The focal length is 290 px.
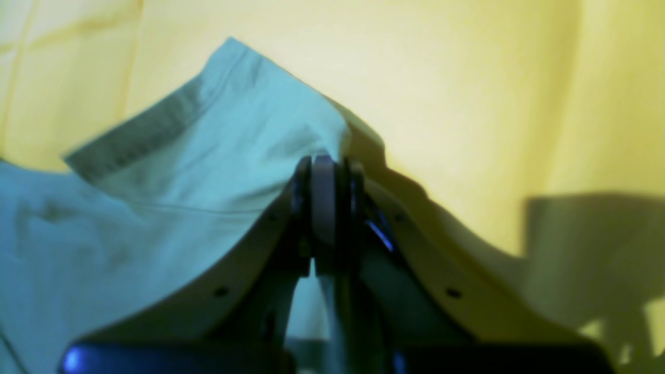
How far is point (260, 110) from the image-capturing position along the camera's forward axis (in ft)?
0.459

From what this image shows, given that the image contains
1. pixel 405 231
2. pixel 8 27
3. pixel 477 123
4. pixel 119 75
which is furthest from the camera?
pixel 8 27

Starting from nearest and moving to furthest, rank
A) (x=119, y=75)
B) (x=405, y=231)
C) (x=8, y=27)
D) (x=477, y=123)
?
(x=405, y=231) < (x=477, y=123) < (x=119, y=75) < (x=8, y=27)

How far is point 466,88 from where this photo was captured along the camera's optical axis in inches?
4.37

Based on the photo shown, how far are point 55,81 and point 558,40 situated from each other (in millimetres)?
343

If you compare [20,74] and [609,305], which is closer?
[609,305]

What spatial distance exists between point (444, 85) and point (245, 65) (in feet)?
0.314

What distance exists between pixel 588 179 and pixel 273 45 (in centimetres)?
14.7

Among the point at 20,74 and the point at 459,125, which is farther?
the point at 20,74

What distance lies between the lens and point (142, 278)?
156 millimetres

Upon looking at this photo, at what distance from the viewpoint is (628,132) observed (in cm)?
9.2

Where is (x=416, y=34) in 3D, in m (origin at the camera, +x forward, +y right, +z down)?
(0.121, 0.036, -0.066)

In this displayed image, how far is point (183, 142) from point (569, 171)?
175 millimetres

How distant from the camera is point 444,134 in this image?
0.373ft

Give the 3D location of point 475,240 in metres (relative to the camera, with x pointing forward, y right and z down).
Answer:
(0.109, 0.054, 0.020)

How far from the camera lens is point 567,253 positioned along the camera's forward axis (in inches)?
3.85

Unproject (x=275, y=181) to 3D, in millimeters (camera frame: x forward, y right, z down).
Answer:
(132, -27, -3)

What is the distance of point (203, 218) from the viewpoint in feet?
0.478

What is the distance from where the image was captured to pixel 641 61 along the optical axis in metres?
0.091

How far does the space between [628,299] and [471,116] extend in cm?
7.9

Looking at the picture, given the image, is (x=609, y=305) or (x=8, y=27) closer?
(x=609, y=305)

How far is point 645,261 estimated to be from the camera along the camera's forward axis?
3.55 inches

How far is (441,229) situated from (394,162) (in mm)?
34
